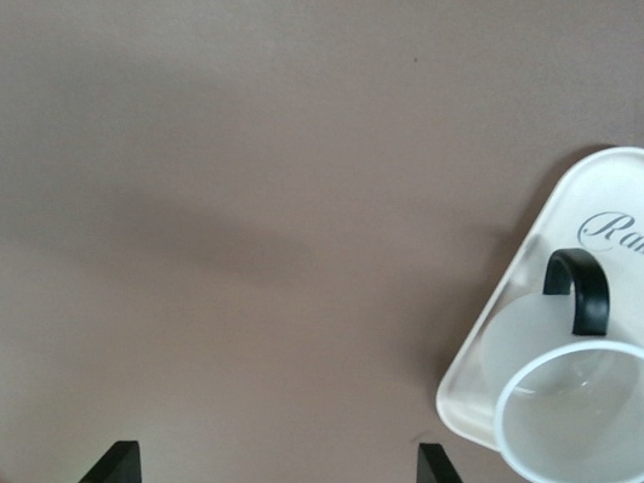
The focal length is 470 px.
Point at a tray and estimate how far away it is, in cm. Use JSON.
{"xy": [621, 205], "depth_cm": 28.1}
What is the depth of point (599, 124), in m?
0.271
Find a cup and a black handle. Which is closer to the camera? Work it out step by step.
Cup: at (593, 412), depth ~ 30.1 cm
Black handle: at (569, 266), depth ~ 24.9 cm
Depths: 24.9 < 30.1
Closer to the camera: black handle
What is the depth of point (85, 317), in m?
0.390
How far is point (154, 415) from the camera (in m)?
0.415
